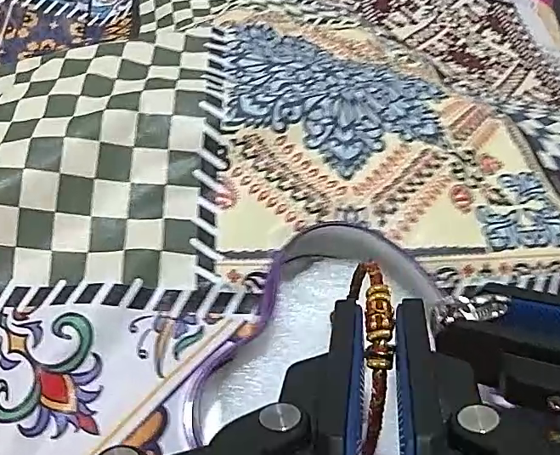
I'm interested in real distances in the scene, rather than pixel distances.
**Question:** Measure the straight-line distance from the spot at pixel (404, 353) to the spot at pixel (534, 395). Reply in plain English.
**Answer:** The distance is about 1.5 in.

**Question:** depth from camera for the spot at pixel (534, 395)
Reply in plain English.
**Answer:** It's roughly 4.3 in from the lens.

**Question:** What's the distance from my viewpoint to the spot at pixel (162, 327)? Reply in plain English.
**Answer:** Somewhere near 7.3 in.

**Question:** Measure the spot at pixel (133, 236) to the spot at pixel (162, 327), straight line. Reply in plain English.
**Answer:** It's about 1.5 in.

